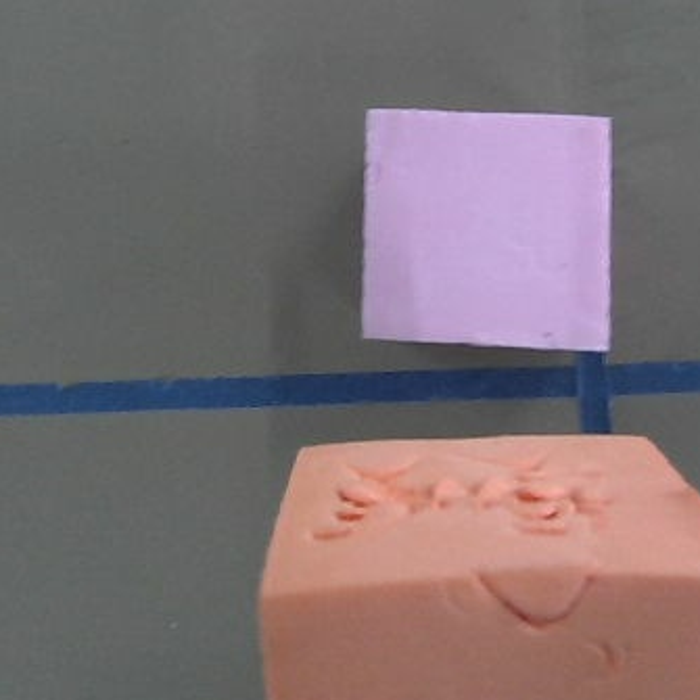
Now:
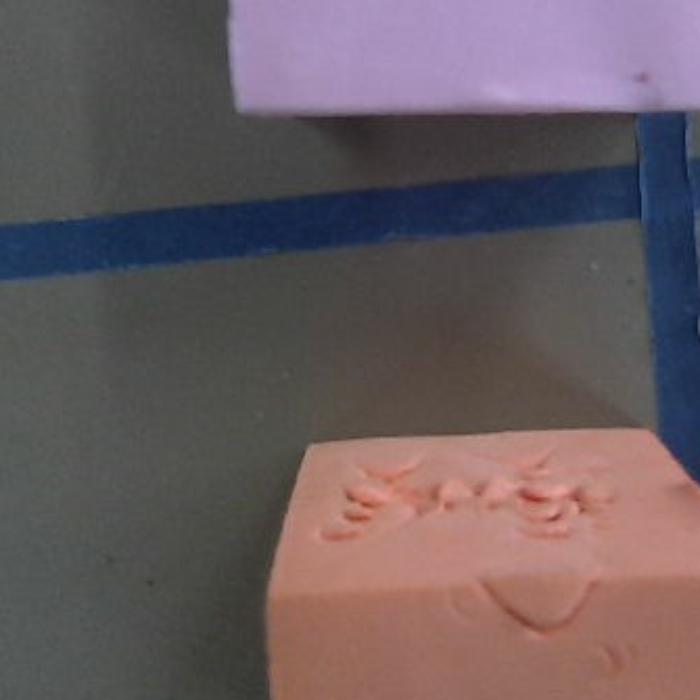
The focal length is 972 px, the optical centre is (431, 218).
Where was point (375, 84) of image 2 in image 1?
[424, 331]
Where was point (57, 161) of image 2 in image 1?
[253, 344]
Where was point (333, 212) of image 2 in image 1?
[401, 382]
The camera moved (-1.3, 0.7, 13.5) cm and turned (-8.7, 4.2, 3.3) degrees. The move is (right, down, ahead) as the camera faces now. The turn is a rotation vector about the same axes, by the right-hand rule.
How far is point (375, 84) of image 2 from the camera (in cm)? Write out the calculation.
In image 1: (424, 331)
Lens distortion: small
Without the rotation = (424, 331) rotated by (8.7, -4.2, -3.3) degrees = (355, 185)
Disparity in y = 185 − 84 = 101 px
Pixels from centre = 185 − 218 = -33 px
Depth = (focal length × move down − pixels from centre × move ahead) / disparity = (972 × 0.7 − (-33) × 13.5) / 101 = (680.4 − (-445.5)) / 101 = 1125.9 / 101 = 11.1 cm
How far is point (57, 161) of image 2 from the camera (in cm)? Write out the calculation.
In image 1: (253, 344)
Lens distortion: small
Without the rotation = (253, 344) rotated by (8.7, -4.2, -3.3) degrees = (183, 209)
Disparity in x = 183 − 57 = 126 px
Pixels from centre = 183 − 431 = -248 px
Depth = (focal length × move right − pixels from centre × move ahead) / disparity = (972 × (-1.3) − (-248) × 13.5) / 126 = (-1263.6 − (-3348)) / 126 = 2084.4 / 126 = 16.5 cm
